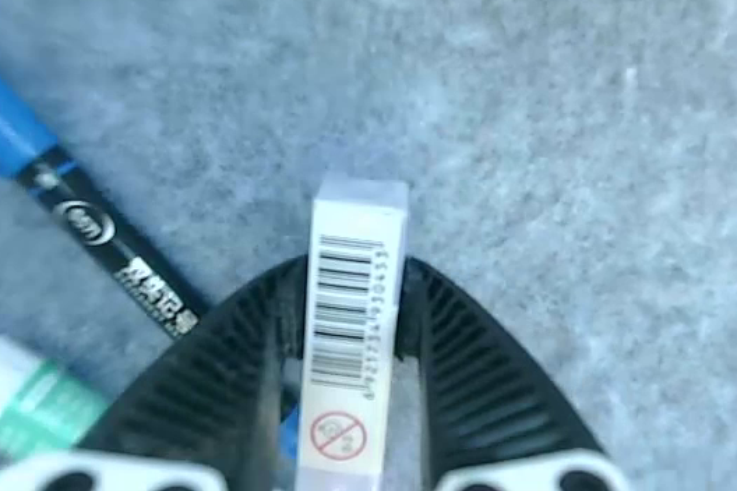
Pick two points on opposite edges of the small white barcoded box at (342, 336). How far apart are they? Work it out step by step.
True size ≈ 1.7 cm
Edge pixels: (304, 334), (394, 340)
Apparent size = √((394 - 304)² + (340 - 334)²) = 90 px
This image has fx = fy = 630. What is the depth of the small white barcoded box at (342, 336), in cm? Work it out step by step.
Depth = focal length × true size / apparent size = 630 × 1.7 / 90 = 11.9 cm
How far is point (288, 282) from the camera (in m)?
0.118
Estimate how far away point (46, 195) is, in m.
0.124
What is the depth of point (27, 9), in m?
0.123
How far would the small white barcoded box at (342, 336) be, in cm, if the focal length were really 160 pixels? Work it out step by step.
Depth = focal length × true size / apparent size = 160 × 1.7 / 90 = 3.0 cm
